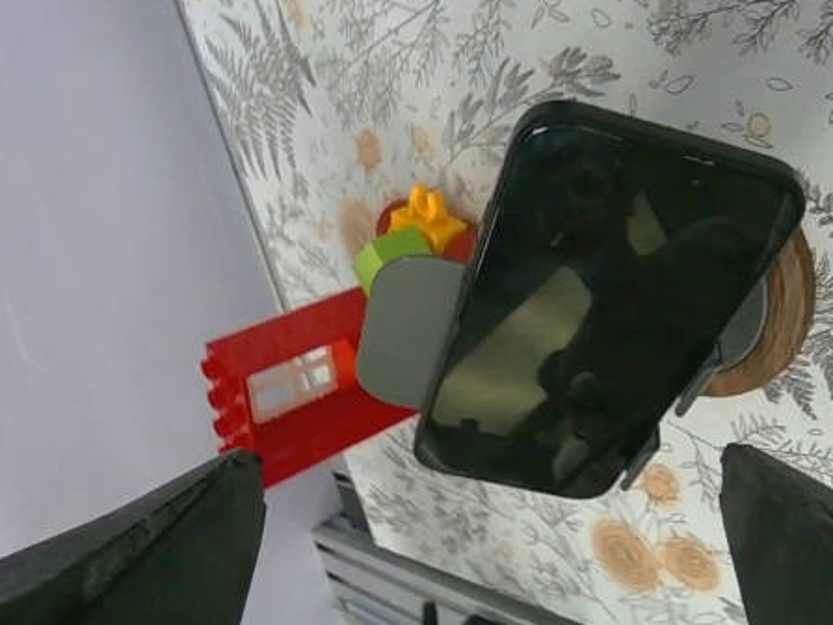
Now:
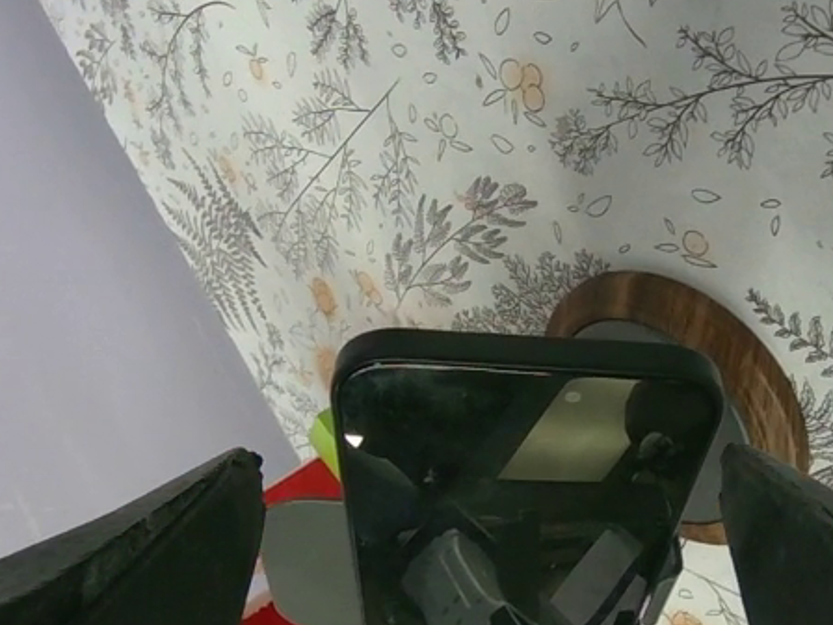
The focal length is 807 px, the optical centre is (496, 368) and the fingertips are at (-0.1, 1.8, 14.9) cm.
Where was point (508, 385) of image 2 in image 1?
[650, 164]
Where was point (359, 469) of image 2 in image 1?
[503, 224]
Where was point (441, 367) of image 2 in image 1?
[612, 136]
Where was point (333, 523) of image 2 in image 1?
[444, 287]
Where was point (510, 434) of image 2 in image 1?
[631, 211]
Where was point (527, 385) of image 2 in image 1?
[665, 168]
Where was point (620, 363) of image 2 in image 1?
[745, 161]
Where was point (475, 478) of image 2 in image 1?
[592, 250]
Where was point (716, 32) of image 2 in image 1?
out of view
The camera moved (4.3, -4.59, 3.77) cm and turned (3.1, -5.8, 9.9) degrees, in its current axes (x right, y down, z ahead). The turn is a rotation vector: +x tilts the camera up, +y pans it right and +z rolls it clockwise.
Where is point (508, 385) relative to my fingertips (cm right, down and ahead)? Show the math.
In image 1: (650, 164)
Lens distortion: small
With the camera's turn undone = (650, 164) rotated by (-3.1, 5.8, -9.9) degrees = (699, 175)
Shift in y = 175 - 385 = -210 px
Pixels from centre = 175 - 368 = -193 px
Depth = (focal length * move down - pixels from centre * move ahead) / shift = (807 * (-4.59) - (-193) * 3.77) / (-210) = (-3704.13 - (-727.61)) / (-210) = -2976.52 / (-210) = 14.2 cm
Right of the camera = (x - centre x) * depth / focal length = (508 - 496) * 14.2 / 807 = 0.2 cm
Down from the camera = (y - centre y) * depth / focal length = (385 - 368) * 14.2 / 807 = 0.3 cm
From the fingertips = (right, down, depth) - fingertips = (0.2, 0.3, 14.2) - (-0.1, 1.8, 14.9) = (0.3, -1.5, -0.7) cm
Is that point where the fingertips would close? maybe
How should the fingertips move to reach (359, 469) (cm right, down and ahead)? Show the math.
In image 1: (503, 224)
Lens distortion: small
With the camera's turn undone = (503, 224) rotated by (-3.1, 5.8, -9.9) degrees = (563, 262)
Shift in y = 262 - 469 = -207 px
Pixels from centre = 262 - 368 = -106 px
Depth = (focal length * move down - pixels from centre * move ahead) / shift = (807 * (-4.59) - (-106) * 3.77) / (-207) = (-3704.13 - (-399.62)) / (-207) = -3304.51 / (-207) = 16.0 cm
Right of the camera = (x - centre x) * depth / focal length = (359 - 496) * 16.0 / 807 = -2.7 cm
Down from the camera = (y - centre y) * depth / focal length = (469 - 368) * 16.0 / 807 = 2.0 cm
From the fingertips = (right, down, depth) - fingertips = (-2.7, 2.0, 16.0) - (-0.1, 1.8, 14.9) = (-2.6, 0.2, 1.1) cm
Is that point where the fingertips would close? maybe
